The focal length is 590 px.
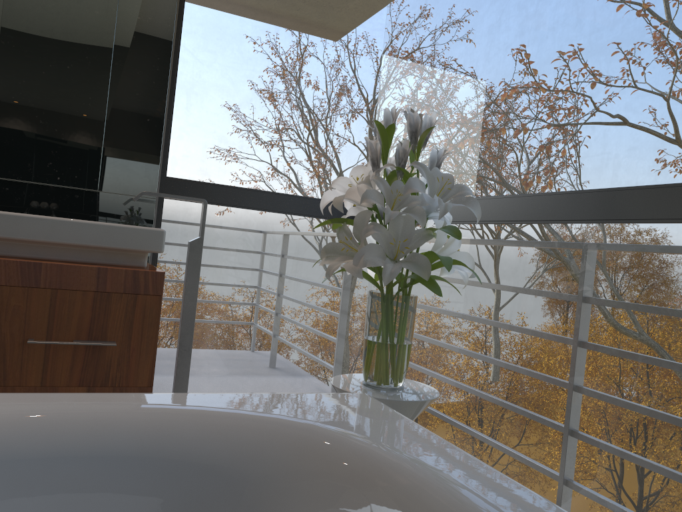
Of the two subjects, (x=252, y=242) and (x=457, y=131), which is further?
(x=457, y=131)

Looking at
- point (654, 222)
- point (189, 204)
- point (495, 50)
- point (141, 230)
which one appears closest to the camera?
point (654, 222)

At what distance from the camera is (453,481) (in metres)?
0.91

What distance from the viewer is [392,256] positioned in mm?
1573

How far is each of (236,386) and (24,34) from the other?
5.85m

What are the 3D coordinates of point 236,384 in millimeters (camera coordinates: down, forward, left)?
(1712, 7537, 1339)

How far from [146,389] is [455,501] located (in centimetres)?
145

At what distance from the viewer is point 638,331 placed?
1240cm

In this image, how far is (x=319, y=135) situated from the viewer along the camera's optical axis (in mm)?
5472

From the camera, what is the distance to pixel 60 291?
192 centimetres

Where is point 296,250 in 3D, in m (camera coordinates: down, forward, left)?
(0.00, 5.35, 0.40)

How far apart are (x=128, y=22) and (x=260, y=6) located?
254 inches

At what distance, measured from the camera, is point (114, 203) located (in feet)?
7.90

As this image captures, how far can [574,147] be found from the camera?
13994mm

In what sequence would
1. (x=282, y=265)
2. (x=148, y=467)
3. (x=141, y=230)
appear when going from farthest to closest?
(x=282, y=265), (x=141, y=230), (x=148, y=467)

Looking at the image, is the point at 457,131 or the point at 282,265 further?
the point at 457,131

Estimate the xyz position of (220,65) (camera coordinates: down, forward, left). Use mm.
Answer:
(-1570, 5016, 1027)

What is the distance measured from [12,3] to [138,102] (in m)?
0.55

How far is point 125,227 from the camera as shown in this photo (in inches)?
80.6

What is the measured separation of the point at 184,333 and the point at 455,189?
1234mm

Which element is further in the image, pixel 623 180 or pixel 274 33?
pixel 274 33

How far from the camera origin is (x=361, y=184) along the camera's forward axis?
1.56 metres

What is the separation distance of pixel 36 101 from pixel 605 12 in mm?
3176
